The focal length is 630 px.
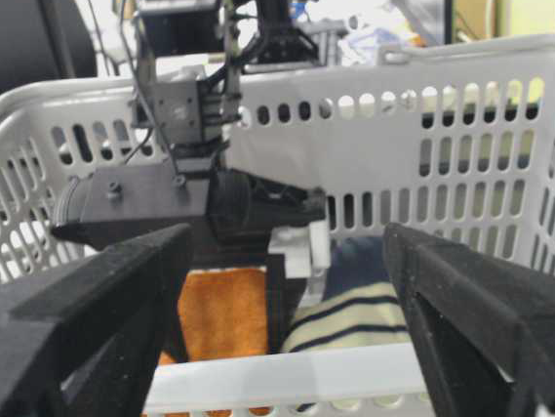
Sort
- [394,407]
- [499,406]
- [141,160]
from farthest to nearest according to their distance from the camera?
[141,160] → [394,407] → [499,406]

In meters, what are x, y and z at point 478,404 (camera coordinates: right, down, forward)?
(0.037, 0.036, 0.115)

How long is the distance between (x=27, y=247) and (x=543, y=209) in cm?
34.2

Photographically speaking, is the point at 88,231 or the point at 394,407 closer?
the point at 394,407

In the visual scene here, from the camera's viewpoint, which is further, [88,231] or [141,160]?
[141,160]

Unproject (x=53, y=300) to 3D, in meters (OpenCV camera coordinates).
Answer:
(-0.034, 0.014, 0.095)

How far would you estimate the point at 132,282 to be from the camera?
0.366 feet

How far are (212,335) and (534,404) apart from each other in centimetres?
29.3

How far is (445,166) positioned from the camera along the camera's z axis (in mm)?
456

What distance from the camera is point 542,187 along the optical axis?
0.425 metres

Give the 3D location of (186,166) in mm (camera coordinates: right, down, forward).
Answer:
(-46, -21, 325)

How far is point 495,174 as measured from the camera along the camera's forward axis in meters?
0.441

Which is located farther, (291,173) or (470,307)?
(291,173)

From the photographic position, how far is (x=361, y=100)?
41.7cm

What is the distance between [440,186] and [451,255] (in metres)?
0.357

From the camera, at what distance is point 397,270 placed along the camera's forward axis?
0.142 metres

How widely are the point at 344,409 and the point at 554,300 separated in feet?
0.465

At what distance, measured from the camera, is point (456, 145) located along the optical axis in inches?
16.83

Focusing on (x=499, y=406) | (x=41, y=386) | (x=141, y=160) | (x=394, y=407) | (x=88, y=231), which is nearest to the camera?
(x=41, y=386)

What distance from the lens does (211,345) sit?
14.04 inches

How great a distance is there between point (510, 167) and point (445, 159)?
0.044 metres

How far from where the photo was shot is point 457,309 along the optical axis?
0.341ft

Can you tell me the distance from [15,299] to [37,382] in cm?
1.9
